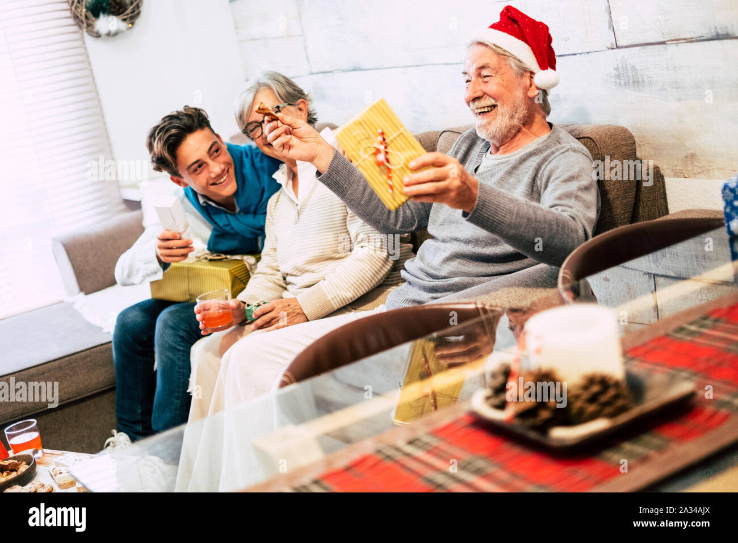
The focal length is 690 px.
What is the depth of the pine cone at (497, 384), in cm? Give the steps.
Endpoints: (502, 363), (496, 409)
Physical size ≈ 5.4 cm
Size in pixels = sqrt((502 - 496)^2 + (409 - 363)^2) = 46 px
Depth = focal length * physical size / size in pixels = 690 * 5.4 / 46 = 81.0 cm
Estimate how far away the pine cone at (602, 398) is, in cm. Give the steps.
Endpoints: (567, 398), (631, 398)
Physical size ≈ 6.8 cm
Size in pixels = 631 - 567 = 64 px
Depth = focal length * physical size / size in pixels = 690 * 6.8 / 64 = 73.3 cm
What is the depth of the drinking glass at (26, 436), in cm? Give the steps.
Endpoints: (25, 419), (36, 459)
Physical size ≈ 12.4 cm
Size in pixels = sqrt((36 - 25)^2 + (459 - 419)^2) = 41 px
Depth = focal length * physical size / size in pixels = 690 * 12.4 / 41 = 208.7 cm
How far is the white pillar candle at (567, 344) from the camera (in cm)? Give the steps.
Endpoints: (523, 344), (621, 344)
Physical size ≈ 10.5 cm
Size in pixels = 621 - 523 = 98 px
Depth = focal length * physical size / size in pixels = 690 * 10.5 / 98 = 73.9 cm
